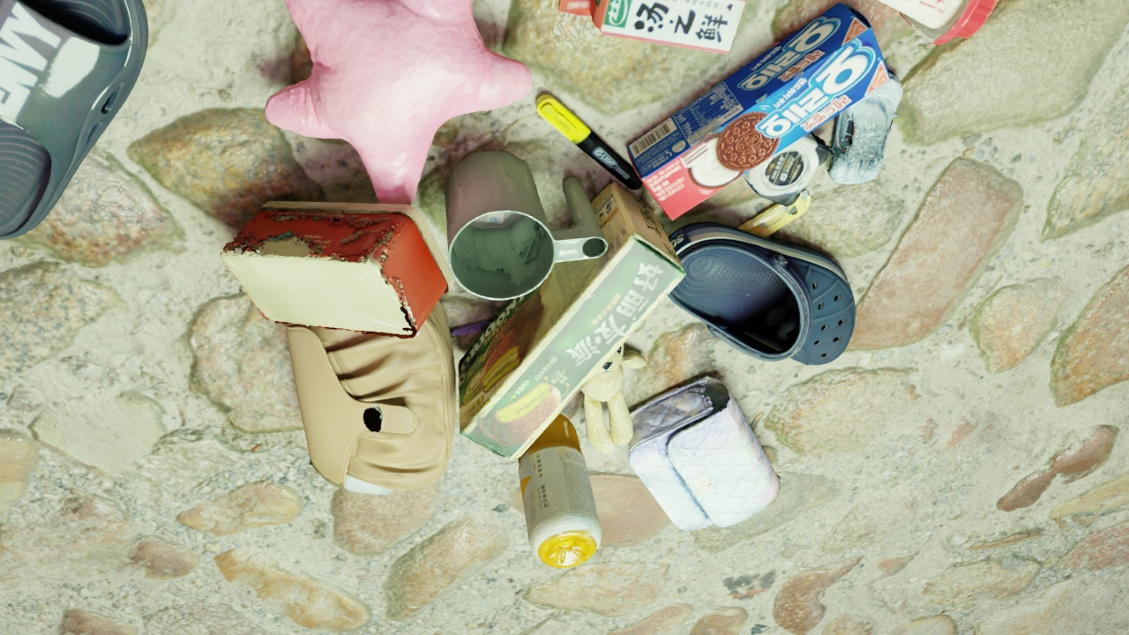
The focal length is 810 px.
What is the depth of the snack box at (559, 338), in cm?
71.4
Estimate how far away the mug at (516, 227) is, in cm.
66.0
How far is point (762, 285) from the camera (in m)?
0.712
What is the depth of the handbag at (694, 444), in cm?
91.6
